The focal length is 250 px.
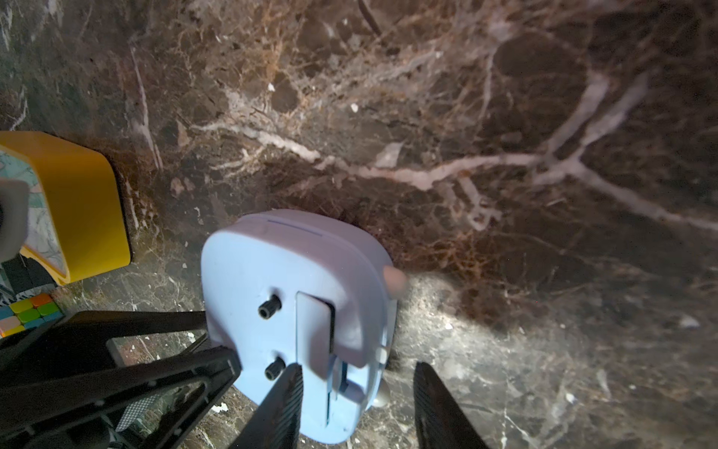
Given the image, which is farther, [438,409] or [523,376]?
[523,376]

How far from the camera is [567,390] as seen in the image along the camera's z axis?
9.9cm

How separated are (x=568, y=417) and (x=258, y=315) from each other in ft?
0.44

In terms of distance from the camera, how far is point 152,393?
0.338ft

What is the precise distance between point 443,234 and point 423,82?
0.06 meters

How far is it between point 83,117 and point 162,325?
0.619ft

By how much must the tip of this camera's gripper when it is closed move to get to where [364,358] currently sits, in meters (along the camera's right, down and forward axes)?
(0.003, -0.006, -0.001)

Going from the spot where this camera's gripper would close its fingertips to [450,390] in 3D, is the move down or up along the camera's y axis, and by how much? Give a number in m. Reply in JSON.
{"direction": "down", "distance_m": 0.022}

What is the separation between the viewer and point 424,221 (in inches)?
4.20

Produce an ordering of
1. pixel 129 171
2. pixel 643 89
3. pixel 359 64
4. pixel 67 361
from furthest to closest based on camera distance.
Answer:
1. pixel 129 171
2. pixel 67 361
3. pixel 359 64
4. pixel 643 89

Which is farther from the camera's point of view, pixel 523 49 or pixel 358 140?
pixel 358 140

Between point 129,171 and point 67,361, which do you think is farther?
point 129,171

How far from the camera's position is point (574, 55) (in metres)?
0.07

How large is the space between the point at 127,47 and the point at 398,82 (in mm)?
184

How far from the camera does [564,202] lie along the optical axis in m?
0.08

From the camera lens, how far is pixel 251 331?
114 millimetres

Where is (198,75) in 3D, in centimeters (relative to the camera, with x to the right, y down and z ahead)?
(-8.9, -8.2, 14.1)

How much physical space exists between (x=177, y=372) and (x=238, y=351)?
0.081 ft

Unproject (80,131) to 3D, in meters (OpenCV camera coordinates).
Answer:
(-0.237, -0.080, 0.216)

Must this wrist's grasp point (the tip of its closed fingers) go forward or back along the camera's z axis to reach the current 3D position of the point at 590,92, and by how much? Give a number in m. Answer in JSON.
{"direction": "back", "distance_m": 0.020}

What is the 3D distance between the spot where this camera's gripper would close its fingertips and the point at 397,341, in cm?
3.9

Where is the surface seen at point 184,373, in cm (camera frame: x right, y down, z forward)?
(-7.6, 6.0, 11.2)

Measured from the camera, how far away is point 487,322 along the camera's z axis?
0.348ft

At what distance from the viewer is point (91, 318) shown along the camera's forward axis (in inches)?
5.33

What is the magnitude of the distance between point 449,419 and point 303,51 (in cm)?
13.7

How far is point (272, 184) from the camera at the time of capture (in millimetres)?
138

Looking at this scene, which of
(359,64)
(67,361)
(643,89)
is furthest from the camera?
(67,361)
